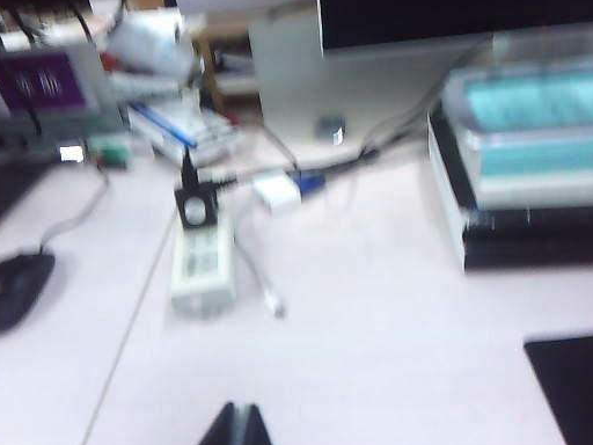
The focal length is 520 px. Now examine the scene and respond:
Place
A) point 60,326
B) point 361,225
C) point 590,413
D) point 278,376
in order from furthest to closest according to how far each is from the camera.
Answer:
point 361,225 → point 60,326 → point 278,376 → point 590,413

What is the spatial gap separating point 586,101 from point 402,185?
0.202 metres

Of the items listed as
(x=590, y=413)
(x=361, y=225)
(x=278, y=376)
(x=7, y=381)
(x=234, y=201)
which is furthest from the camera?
(x=234, y=201)

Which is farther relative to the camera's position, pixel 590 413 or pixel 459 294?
pixel 459 294

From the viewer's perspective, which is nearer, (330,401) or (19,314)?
(330,401)

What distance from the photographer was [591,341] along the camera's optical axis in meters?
0.419

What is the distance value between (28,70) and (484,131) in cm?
56.7

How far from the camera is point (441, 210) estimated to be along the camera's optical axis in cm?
56.7

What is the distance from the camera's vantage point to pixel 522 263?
48.1cm

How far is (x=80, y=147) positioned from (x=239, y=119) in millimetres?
227

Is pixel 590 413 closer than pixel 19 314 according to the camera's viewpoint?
Yes

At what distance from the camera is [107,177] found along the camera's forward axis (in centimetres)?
70.6

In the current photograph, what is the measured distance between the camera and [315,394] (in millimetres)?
412

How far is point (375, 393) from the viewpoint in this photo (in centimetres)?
40.7

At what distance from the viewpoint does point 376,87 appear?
671 mm

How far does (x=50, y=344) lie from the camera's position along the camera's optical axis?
1.592 ft

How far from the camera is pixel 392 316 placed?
1.516 ft

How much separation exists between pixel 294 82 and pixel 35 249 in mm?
371

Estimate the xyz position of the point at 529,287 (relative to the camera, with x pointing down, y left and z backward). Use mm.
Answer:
(57, -206, -470)

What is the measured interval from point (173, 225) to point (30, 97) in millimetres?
287

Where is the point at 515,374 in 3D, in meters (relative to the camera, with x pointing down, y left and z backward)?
(0.115, -0.166, -0.405)

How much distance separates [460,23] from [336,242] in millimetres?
238

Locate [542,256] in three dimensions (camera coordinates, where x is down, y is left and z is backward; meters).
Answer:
(0.030, -0.220, -0.476)
